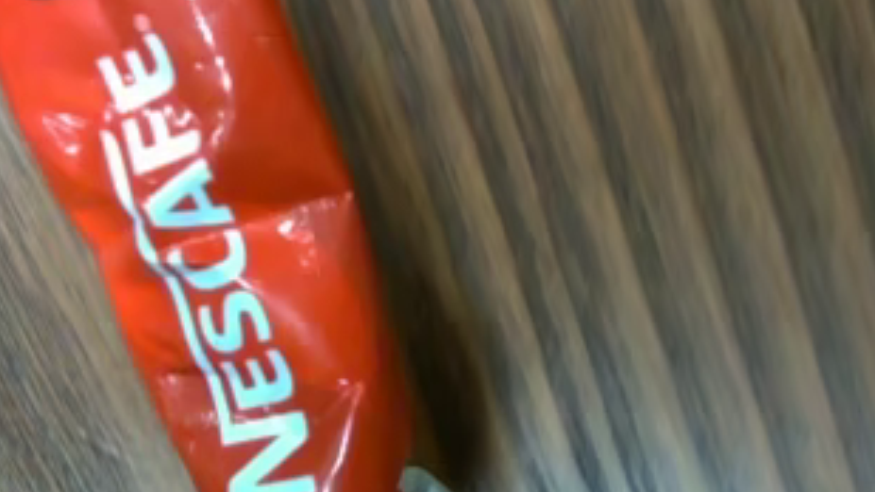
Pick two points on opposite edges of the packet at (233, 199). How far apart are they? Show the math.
Physical size ≈ 2.4 cm
Opposite edges: (99, 264), (334, 152)
Apparent size = sqrt((334 - 99)^2 + (264 - 152)^2) = 260 px
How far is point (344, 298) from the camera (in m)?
0.085
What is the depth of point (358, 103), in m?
0.096
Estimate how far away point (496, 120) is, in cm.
9.7
